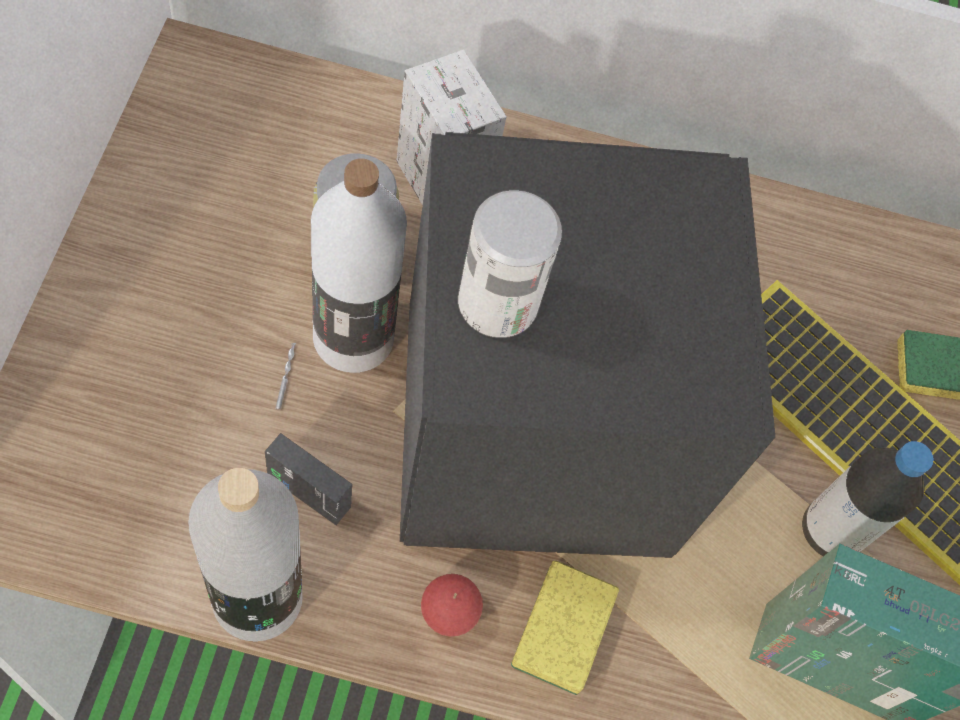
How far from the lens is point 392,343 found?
134.3 cm

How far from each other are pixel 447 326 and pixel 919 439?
24.69 inches

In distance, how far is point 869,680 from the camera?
116.3 cm

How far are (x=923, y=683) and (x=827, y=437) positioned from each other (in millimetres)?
310

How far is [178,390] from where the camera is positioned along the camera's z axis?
1305 mm

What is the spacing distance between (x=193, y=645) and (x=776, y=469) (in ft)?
3.644

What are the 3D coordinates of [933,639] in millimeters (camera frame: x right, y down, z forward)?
(386, 238, 1061)

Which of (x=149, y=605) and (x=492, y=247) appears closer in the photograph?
(x=492, y=247)

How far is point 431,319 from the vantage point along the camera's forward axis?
1013mm

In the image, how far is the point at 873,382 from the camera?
1.385m

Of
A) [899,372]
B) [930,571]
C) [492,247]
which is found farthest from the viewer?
[899,372]

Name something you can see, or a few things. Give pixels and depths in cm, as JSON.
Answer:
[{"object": "sponge", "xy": [565, 627], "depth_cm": 121.0}]

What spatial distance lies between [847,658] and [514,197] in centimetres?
54.4

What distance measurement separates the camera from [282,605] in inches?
44.28

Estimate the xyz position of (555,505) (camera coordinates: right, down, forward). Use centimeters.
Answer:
(6.9, 13.3, 114.3)

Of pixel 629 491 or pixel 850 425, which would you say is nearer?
pixel 629 491

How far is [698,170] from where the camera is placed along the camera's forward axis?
3.639 feet

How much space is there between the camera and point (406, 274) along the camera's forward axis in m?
1.397
